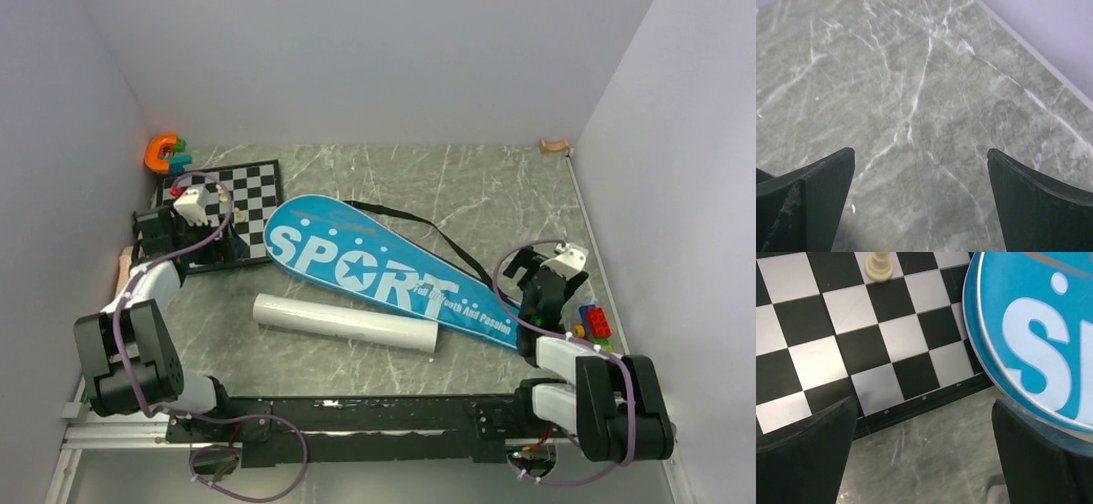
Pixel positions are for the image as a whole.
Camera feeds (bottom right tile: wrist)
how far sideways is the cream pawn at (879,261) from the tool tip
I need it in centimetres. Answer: Looks like 3.7 cm left.
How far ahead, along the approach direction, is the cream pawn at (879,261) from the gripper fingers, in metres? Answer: Still 0.101 m.
